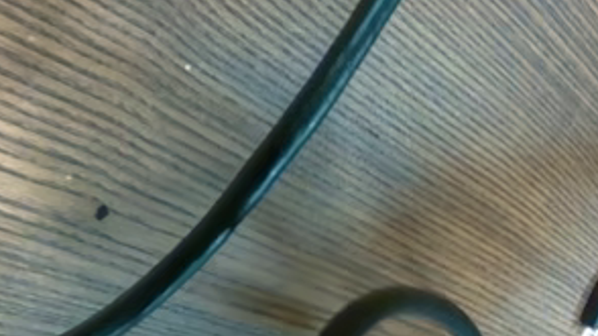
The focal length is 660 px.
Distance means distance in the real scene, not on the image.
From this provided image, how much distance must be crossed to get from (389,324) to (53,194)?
0.116m

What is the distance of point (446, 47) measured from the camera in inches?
6.82

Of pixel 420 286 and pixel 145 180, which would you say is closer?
pixel 145 180

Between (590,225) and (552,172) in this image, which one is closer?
(552,172)

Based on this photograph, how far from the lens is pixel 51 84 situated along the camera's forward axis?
12.5 cm

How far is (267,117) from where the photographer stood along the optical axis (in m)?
0.153

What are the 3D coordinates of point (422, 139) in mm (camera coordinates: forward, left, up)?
(182, -33, 7)

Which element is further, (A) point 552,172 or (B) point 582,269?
(B) point 582,269

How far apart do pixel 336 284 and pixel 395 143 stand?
4.3 cm

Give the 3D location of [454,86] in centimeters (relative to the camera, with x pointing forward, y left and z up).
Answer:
(18.1, -4.1, 2.1)

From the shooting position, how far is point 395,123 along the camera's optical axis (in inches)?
6.87

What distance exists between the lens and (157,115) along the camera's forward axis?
139 mm

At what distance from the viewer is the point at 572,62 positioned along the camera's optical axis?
202 millimetres

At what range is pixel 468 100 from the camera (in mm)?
186

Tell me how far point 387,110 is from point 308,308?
0.059 metres

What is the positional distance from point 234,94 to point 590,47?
0.118 meters

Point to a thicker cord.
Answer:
(304, 129)

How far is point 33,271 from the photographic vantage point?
13.7 centimetres
